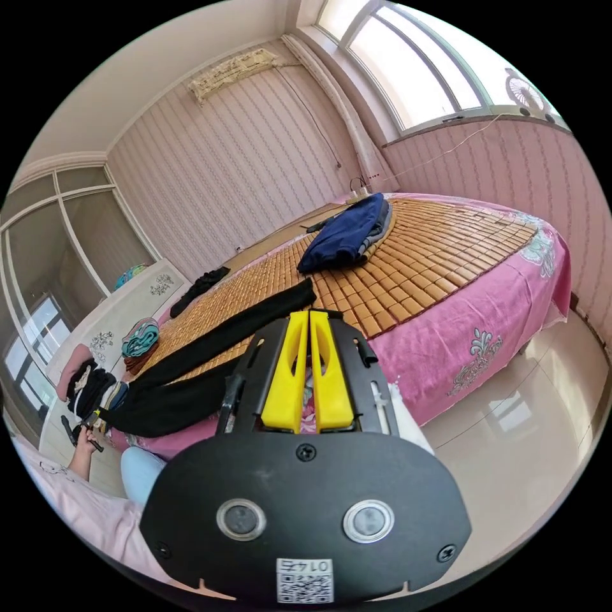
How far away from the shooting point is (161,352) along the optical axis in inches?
28.27

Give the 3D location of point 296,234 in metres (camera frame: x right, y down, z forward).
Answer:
(-0.074, -0.506, 1.103)

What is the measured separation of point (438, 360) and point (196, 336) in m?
0.76

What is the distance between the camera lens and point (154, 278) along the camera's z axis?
58.54 inches

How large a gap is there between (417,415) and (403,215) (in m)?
0.65

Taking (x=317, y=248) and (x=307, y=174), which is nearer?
(x=317, y=248)

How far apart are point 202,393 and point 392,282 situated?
0.44m

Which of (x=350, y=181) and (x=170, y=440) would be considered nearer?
(x=170, y=440)

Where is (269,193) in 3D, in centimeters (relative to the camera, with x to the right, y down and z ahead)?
(-39.7, -123.8, 160.1)

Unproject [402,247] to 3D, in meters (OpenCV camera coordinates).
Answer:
(0.233, -0.161, 0.387)

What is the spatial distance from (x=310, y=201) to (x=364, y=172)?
25.27 inches

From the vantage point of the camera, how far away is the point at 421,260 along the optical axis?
0.32 meters

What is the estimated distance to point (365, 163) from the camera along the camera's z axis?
127.2 cm

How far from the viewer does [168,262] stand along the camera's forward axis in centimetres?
175.8

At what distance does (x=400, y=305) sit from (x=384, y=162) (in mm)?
1796

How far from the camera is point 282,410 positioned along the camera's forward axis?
61 millimetres

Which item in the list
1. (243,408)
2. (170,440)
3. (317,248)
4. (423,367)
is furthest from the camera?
(317,248)

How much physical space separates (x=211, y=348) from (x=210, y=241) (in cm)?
185.6

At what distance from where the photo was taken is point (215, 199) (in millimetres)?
1539

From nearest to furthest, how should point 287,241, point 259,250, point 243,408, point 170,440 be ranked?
point 243,408 < point 170,440 < point 287,241 < point 259,250

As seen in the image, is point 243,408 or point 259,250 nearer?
point 243,408

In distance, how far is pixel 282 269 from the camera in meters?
0.70

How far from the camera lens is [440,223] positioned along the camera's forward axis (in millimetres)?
394
